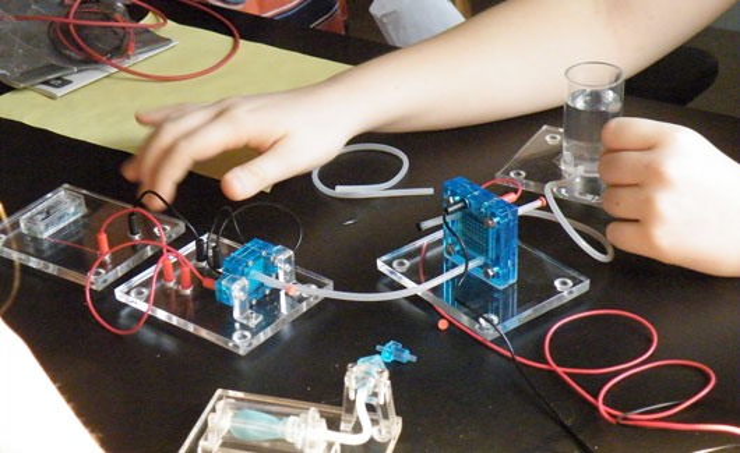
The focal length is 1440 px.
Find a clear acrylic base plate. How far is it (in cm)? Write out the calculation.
Location: (217, 312)
Edges: (116, 296), (314, 304)
Size in pixels = √((314 − 116)² + (304 − 296)²) = 198 px
Real size ≈ 11.9 cm
Depth = focal length × real size ÷ size in pixels = 1440 × 11.9 ÷ 198 = 86.5 cm
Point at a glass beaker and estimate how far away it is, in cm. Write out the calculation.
Location: (588, 123)
Edges: (577, 197), (598, 62)
Size in pixels = √((598 − 577)² + (197 − 62)²) = 137 px
Real size ≈ 9.4 cm
Depth = focal length × real size ÷ size in pixels = 1440 × 9.4 ÷ 137 = 98.8 cm
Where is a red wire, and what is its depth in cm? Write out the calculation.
Location: (615, 381)
Edges: (419, 278), (737, 428)
Size in pixels = √((737 − 419)² + (428 − 278)²) = 352 px
Real size ≈ 19.0 cm
Depth = focal length × real size ÷ size in pixels = 1440 × 19.0 ÷ 352 = 77.7 cm
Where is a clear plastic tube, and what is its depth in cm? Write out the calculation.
Location: (365, 294)
Edges: (250, 278), (482, 261)
Size in pixels = √((482 − 250)² + (278 − 261)²) = 233 px
Real size ≈ 14.0 cm
Depth = focal length × real size ÷ size in pixels = 1440 × 14.0 ÷ 233 = 86.5 cm
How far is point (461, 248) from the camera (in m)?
0.892
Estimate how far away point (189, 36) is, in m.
1.233
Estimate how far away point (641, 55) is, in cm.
110.7
